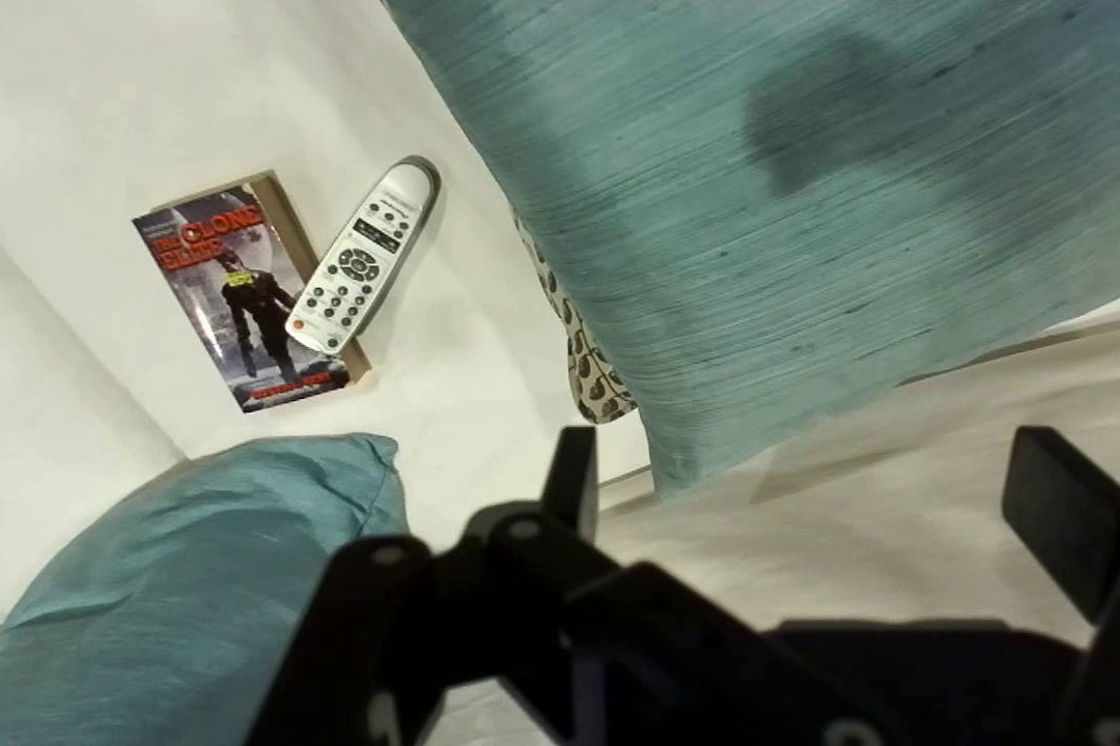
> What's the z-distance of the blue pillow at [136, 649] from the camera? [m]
Roughly 0.534 m
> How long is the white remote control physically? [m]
Roughly 0.172 m
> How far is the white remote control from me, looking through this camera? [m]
Roughly 0.582 m
